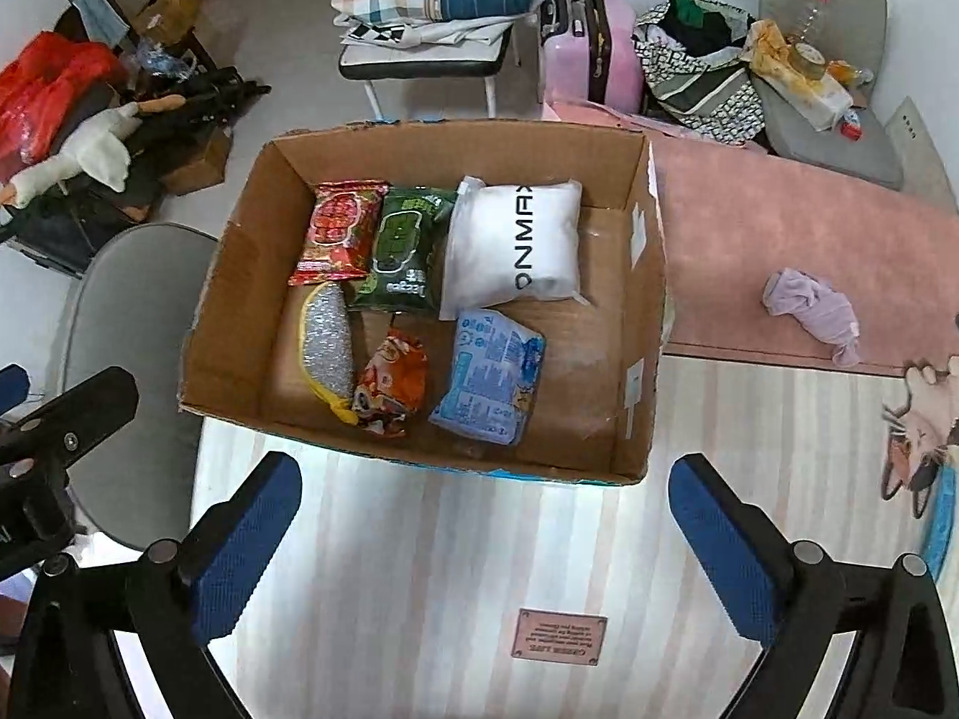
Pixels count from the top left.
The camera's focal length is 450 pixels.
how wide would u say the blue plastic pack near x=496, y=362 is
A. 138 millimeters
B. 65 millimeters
B.
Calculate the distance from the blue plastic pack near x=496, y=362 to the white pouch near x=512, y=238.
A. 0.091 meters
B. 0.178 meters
A.
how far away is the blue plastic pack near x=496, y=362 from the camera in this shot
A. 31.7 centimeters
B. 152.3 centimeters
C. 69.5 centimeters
A.
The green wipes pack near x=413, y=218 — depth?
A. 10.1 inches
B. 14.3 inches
B.
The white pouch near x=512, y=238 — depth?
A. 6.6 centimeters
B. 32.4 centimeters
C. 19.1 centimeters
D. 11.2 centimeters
B.
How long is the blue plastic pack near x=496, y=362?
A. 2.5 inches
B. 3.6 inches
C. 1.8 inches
B.
